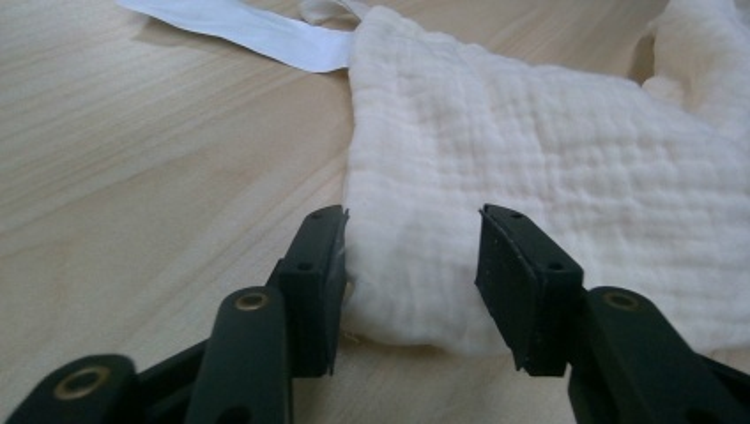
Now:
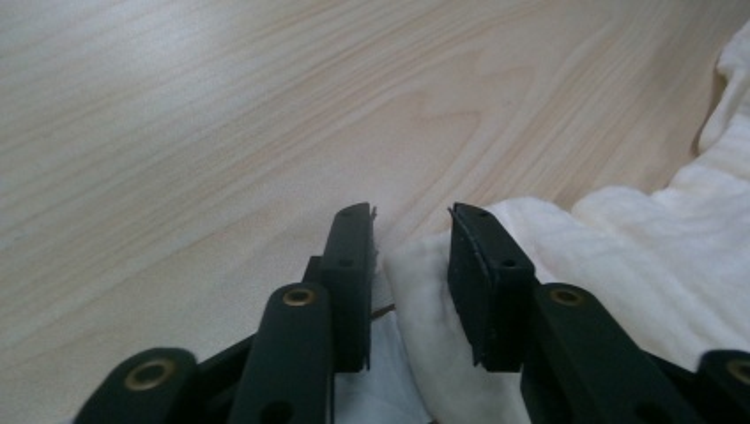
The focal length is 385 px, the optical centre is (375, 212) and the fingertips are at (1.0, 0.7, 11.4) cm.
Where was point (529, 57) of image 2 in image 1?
[461, 32]
